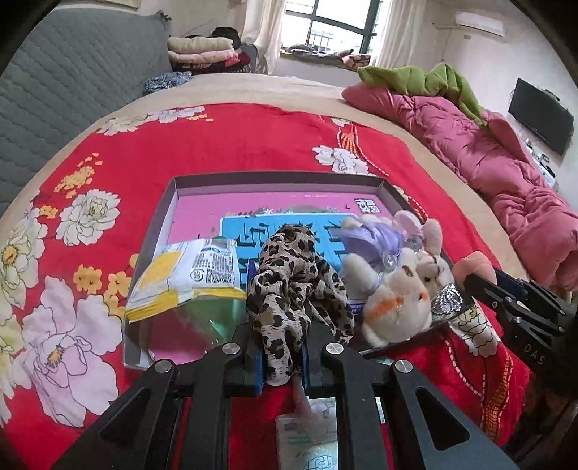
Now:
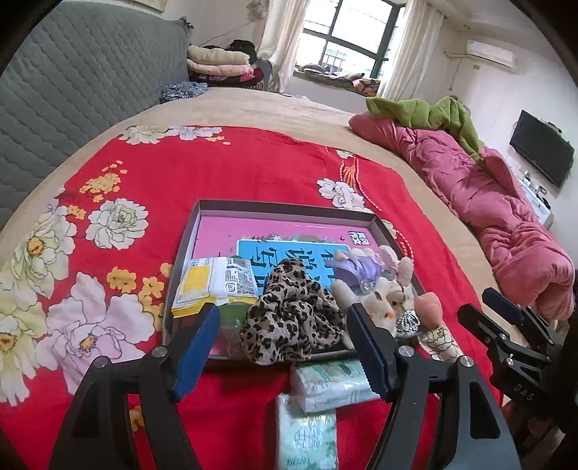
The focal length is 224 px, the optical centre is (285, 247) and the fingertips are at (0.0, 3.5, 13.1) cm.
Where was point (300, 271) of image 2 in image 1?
[308, 241]
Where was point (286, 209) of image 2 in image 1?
[278, 178]
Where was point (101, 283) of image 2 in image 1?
[69, 286]
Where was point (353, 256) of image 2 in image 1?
[368, 222]
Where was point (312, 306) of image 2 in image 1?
[311, 292]
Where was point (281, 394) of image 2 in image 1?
[281, 415]
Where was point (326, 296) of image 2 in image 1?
[336, 277]
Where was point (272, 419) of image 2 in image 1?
[272, 449]
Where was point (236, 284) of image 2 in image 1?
[206, 271]
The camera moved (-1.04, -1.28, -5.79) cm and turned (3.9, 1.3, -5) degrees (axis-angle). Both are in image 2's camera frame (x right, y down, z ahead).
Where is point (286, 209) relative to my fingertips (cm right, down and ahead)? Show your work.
In image 1: (278, 178)
Lens distortion: too large to triangulate
Depth by eye ~ 34.5 cm
Right of the camera = (x - centre x) * depth / focal length = (286 - 285) * 34.5 / 224 = 0.2 cm
Down from the camera = (y - centre y) * depth / focal length = (209 - 247) * 34.5 / 224 = -5.9 cm
From the fingertips = (right, down, depth) - fingertips = (0.2, -5.9, 34.5) - (0.0, 3.5, 13.1) = (0.2, -9.4, 21.4) cm
Between the fingers? no
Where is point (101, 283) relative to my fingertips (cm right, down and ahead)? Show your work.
In image 1: (69, 286)
Lens distortion: too large to triangulate
Depth by eye ~ 19.4 cm
Right of the camera ~ -21.7 cm
Down from the camera ~ 4.2 cm
From the fingertips = (right, down, depth) - fingertips = (-21.7, 4.2, 19.4) - (0.0, 3.5, 13.1) = (-21.7, 0.7, 6.3) cm
Between the fingers? no
